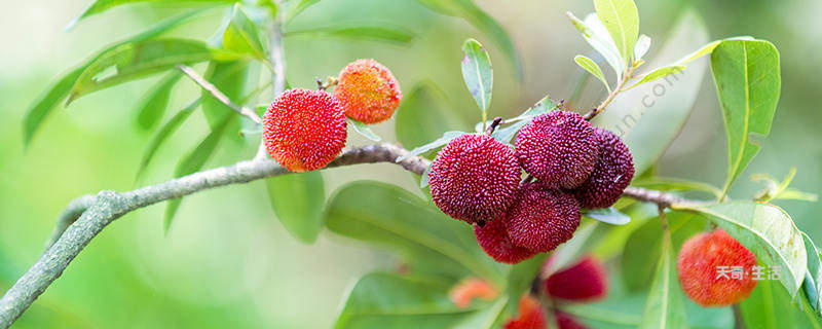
Before I go further, how long is the thin twig located at [218, 94]? Answer in a sentence.

In the real world, the longest dimension of the thin twig located at [218, 94] is about 28 millimetres.

The cluster of bayberries located at [530, 203] — how long is it? Answer in a sentence.

A ruler laid along the cluster of bayberries located at [530, 203] would read about 47 millimetres.

Tell me the distance between the narrow pointed leaf located at [746, 96] and the thin twig located at [218, 94]. Answer in a sentence.

The distance from the narrow pointed leaf located at [746, 96] to the thin twig located at [218, 94] is 146 millimetres.

Any idea how wide the narrow pointed leaf located at [746, 96] is? Answer in a sentence.

A grasp on the narrow pointed leaf located at [746, 96] requires a jaw opening of about 16 millimetres.

From where this photo was taken, how far away is the cluster of bayberries located at [530, 203]? Answer in a sentence.

From the viewpoint of this photo, the cluster of bayberries located at [530, 203] is 190 millimetres away.

How wide is the thin twig located at [218, 94] from the gripper's point of view? Answer in a sentence.

A grasp on the thin twig located at [218, 94] requires a jaw opening of about 2 millimetres.

